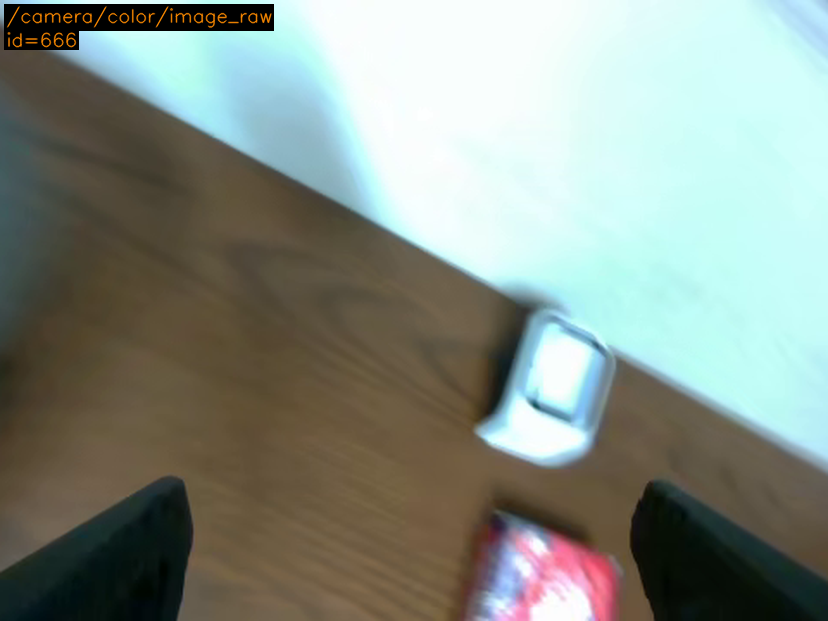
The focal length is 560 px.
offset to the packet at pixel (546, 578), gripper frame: 11.0 cm to the right, 31.8 cm down, 23.8 cm forward
